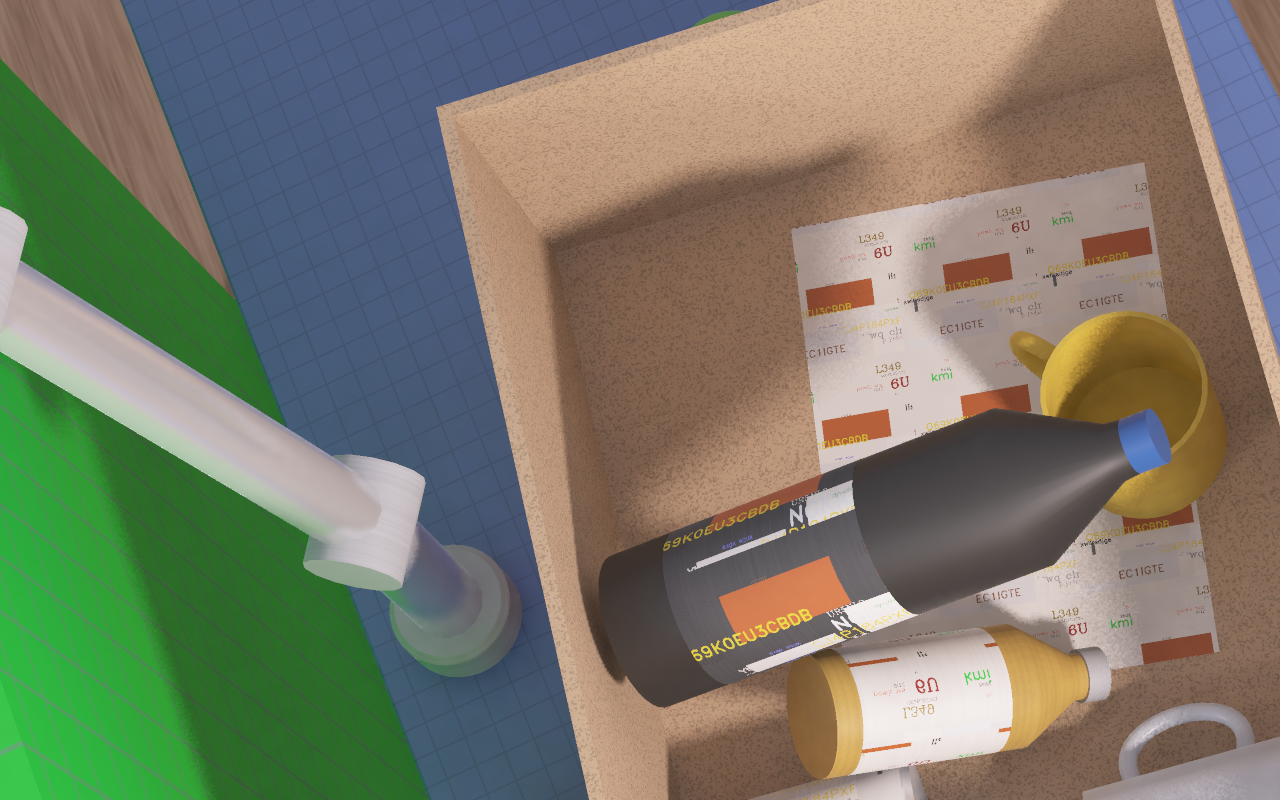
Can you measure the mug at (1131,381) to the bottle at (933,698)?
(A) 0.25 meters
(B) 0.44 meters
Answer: (A)
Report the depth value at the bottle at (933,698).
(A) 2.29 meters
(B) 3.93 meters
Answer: (A)
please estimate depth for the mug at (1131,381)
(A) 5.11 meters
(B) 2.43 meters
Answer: (B)
